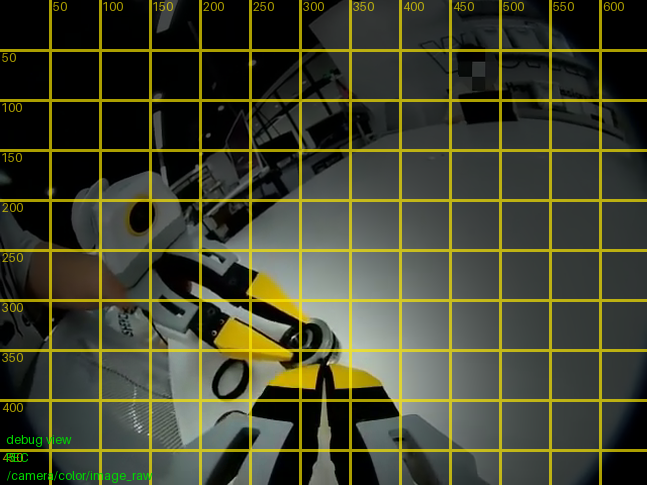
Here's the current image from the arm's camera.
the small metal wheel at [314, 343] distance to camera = 0.126 m.
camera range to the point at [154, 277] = 0.120 m.
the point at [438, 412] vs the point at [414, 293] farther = The point at [414, 293].
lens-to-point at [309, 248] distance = 0.282 m.
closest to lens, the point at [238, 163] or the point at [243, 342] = The point at [243, 342].
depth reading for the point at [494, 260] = 0.127 m.
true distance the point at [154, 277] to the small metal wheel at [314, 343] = 0.126 m.
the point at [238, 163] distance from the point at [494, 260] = 0.934 m.
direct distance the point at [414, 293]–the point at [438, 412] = 0.088 m.
